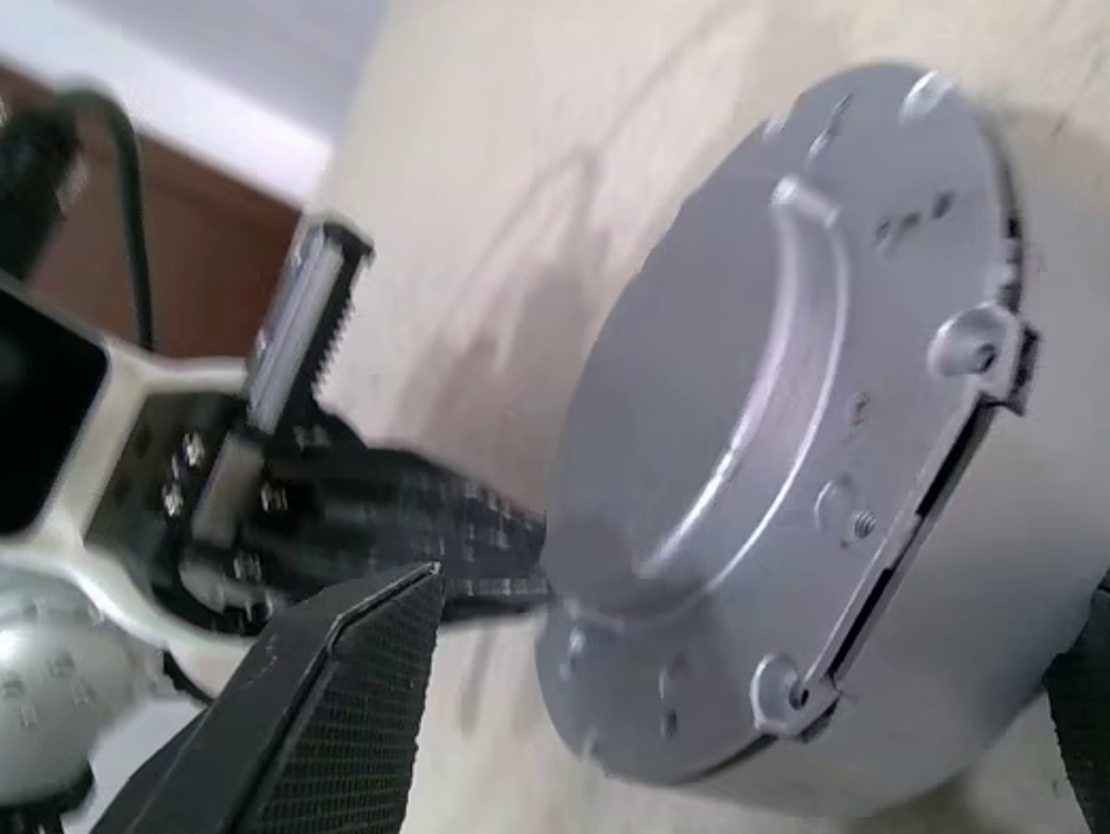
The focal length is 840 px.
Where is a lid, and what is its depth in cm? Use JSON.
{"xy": [796, 360], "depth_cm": 9.1}
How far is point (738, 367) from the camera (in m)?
0.10
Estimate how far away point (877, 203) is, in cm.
9.1
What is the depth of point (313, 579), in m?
0.16
